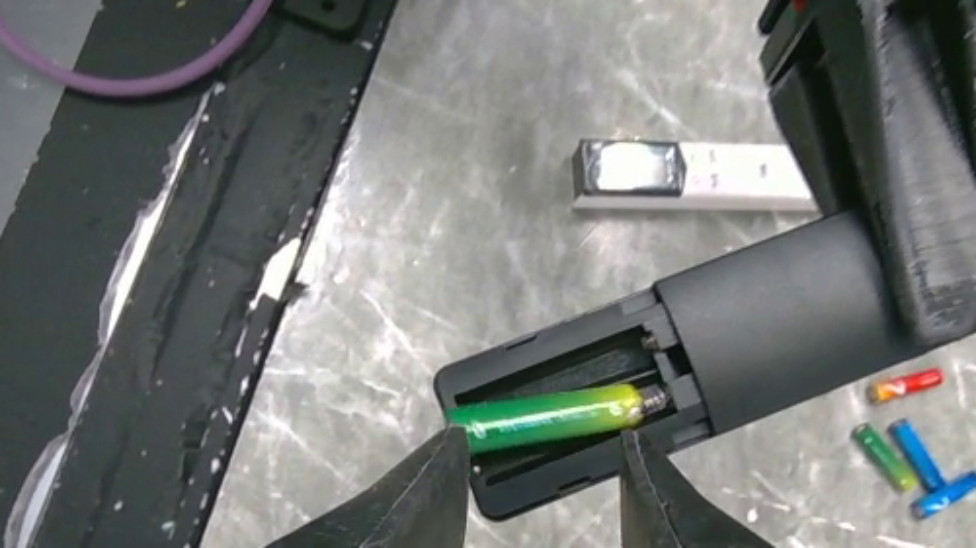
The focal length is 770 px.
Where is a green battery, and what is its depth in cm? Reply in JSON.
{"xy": [867, 437], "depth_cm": 41.6}
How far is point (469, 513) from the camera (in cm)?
36.8
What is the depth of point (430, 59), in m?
0.39
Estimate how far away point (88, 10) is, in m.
0.35
